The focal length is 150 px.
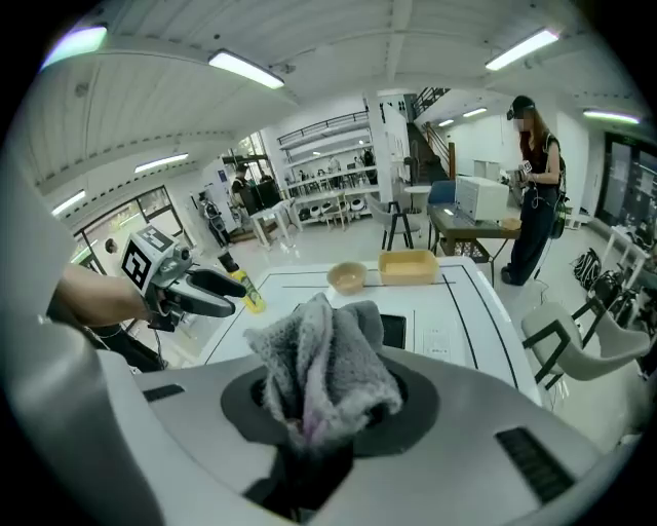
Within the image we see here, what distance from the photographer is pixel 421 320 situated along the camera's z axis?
315 millimetres

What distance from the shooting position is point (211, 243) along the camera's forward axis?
4167 mm

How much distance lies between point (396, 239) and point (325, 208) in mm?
1791

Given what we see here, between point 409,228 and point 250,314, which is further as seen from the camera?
point 409,228

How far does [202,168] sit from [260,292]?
19.740 ft

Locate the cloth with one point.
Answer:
(323, 371)

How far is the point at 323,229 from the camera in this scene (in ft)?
10.862

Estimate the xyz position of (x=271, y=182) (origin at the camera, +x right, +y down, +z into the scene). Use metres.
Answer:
(-1.120, -1.566, 2.602)

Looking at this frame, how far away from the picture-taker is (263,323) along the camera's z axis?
0.419 metres

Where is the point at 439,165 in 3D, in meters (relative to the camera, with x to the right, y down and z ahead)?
(2.025, -1.869, 2.256)

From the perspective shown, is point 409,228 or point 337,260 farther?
point 337,260

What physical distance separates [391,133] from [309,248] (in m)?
5.639

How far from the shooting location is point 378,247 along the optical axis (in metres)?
2.240

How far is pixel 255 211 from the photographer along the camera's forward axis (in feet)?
8.550

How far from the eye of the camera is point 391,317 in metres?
0.248

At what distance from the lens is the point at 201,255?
386.1 centimetres

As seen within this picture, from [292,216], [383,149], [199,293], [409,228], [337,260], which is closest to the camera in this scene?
[199,293]

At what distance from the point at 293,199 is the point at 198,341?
2920 millimetres
